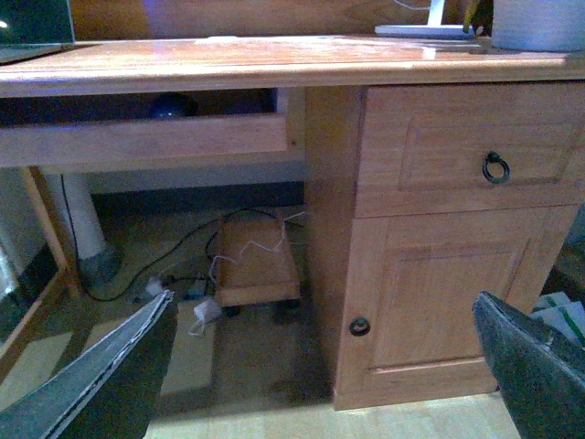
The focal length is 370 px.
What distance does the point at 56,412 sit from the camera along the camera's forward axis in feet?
0.20

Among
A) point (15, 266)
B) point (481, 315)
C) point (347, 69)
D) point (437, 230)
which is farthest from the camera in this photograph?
point (15, 266)

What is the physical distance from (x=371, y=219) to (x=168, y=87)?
0.34 meters

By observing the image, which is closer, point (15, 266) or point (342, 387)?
point (342, 387)

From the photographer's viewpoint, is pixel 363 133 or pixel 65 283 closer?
pixel 363 133

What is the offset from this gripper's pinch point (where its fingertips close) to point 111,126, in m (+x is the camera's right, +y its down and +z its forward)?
(-0.219, -0.135, 0.320)

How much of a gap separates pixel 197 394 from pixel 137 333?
886 millimetres

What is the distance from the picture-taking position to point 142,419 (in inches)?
3.28

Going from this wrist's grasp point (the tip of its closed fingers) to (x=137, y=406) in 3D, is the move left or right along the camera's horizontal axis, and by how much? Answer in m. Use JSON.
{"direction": "left", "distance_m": 0.043}

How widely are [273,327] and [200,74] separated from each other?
77.2cm

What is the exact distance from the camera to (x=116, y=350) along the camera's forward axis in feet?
0.25

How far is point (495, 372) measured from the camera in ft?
0.30

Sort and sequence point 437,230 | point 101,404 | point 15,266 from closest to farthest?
1. point 101,404
2. point 437,230
3. point 15,266

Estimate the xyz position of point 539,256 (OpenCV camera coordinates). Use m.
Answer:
(0.445, 0.059, 0.651)

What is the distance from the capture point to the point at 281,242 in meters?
1.14

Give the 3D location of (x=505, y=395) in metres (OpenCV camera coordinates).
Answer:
(0.053, 0.043, 0.089)

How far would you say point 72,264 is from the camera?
1.15 m

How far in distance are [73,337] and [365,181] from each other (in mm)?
958

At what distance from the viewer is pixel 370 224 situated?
0.56 meters

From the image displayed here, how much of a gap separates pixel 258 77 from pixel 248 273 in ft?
2.26

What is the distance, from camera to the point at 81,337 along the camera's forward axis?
1.02m

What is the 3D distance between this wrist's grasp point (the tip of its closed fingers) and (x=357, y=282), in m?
0.55

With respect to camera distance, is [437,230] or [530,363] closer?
[530,363]

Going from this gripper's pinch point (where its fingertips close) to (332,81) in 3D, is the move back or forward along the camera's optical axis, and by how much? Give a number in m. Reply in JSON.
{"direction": "forward", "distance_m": 0.322}

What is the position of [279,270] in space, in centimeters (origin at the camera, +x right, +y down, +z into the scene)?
(-3.8, 13.1, 102.7)

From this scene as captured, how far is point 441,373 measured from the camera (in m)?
0.79

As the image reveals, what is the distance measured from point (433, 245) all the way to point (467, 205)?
0.09 m
